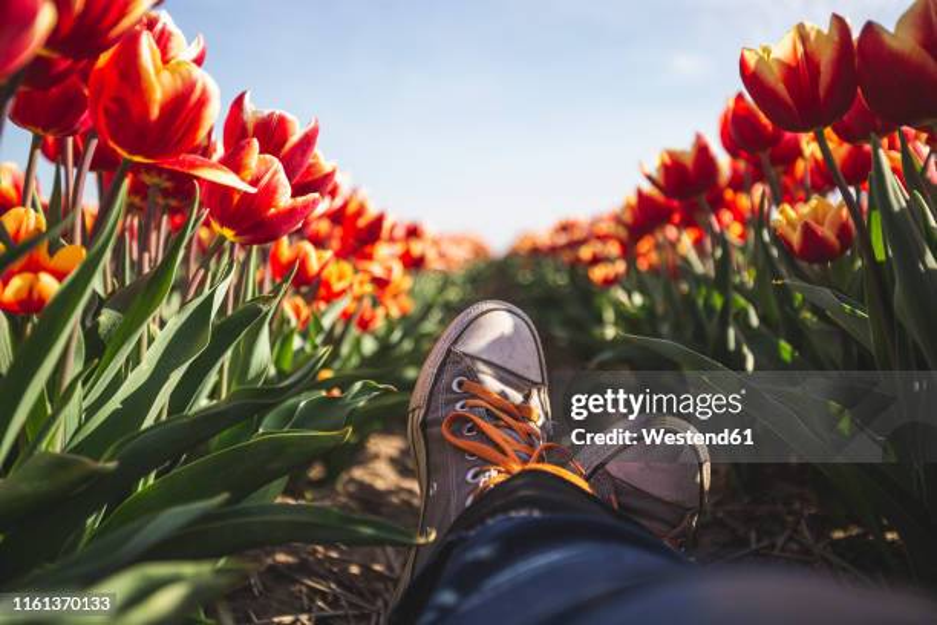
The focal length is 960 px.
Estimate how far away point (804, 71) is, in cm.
60.2
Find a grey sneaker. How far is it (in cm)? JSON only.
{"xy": [475, 414], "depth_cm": 70.7}
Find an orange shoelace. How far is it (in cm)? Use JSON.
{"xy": [504, 441], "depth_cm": 65.5}
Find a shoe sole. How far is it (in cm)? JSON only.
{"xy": [424, 399], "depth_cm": 73.5}
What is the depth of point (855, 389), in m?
0.641
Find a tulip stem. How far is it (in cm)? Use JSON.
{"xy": [862, 236], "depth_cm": 58.7}
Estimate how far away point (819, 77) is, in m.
0.596
